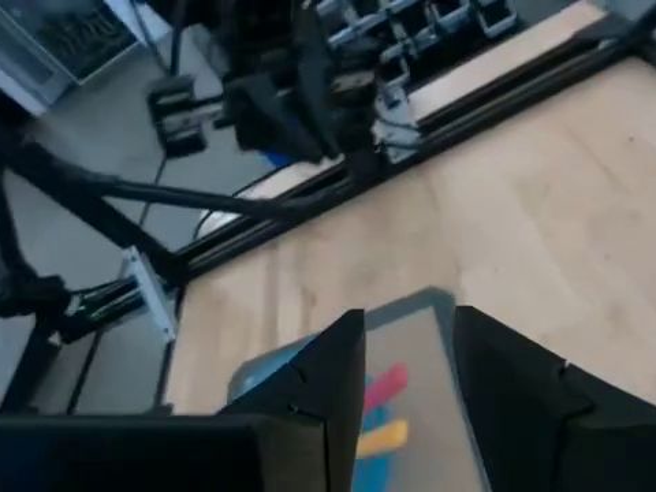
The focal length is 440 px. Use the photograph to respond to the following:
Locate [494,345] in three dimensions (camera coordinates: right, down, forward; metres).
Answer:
(0.030, 0.018, 0.079)

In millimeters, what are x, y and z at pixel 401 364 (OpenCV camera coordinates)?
(74, 118, 437)

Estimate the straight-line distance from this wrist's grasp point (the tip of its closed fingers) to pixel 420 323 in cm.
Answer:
36.0

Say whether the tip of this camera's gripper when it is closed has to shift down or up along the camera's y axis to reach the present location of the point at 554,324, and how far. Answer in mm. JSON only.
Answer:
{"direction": "down", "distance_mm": 50}

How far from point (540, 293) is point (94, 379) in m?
2.531

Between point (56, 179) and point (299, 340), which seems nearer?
point (299, 340)

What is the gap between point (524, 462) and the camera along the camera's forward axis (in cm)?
6.7

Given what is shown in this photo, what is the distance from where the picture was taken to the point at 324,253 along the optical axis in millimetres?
607

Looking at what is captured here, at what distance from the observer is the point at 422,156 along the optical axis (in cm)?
61.1

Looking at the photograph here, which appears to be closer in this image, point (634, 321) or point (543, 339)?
point (634, 321)

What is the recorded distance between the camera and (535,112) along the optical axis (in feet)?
1.804

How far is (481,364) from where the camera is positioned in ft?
0.275

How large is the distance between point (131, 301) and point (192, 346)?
0.707 ft

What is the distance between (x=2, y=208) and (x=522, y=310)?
80.1 centimetres

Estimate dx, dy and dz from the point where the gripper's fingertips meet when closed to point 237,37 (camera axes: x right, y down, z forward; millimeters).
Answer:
(-86, -173, 226)

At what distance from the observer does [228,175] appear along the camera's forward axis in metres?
2.718

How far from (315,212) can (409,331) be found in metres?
0.273

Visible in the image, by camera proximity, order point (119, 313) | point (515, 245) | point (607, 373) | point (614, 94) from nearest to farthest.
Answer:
point (607, 373)
point (515, 245)
point (614, 94)
point (119, 313)

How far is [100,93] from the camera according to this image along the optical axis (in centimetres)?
545.4

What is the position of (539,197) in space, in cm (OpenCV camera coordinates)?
(23.2, -5.3, 46.7)

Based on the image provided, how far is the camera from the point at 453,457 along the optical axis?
357 millimetres

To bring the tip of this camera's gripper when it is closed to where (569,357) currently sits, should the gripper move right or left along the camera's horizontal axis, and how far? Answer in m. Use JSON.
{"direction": "right", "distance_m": 0.181}

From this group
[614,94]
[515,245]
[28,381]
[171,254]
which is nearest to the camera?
[515,245]

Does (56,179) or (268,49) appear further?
(56,179)

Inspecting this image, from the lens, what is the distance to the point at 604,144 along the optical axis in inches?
18.14

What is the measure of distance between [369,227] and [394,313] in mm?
149

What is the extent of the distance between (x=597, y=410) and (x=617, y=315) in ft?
1.186
